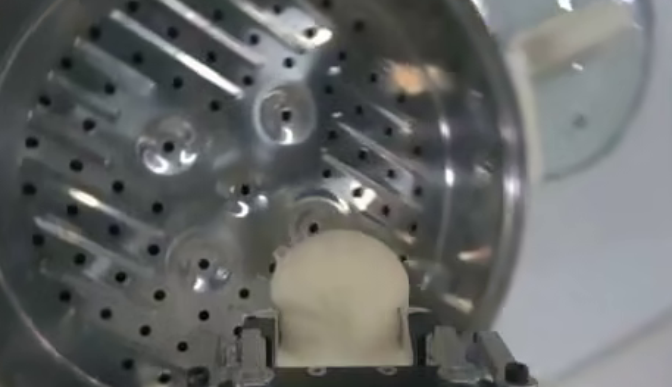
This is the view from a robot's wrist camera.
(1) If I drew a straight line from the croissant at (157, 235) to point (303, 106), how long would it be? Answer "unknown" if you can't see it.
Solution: unknown
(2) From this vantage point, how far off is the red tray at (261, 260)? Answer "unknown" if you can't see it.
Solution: unknown
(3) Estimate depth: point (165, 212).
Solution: It's about 280 mm away.
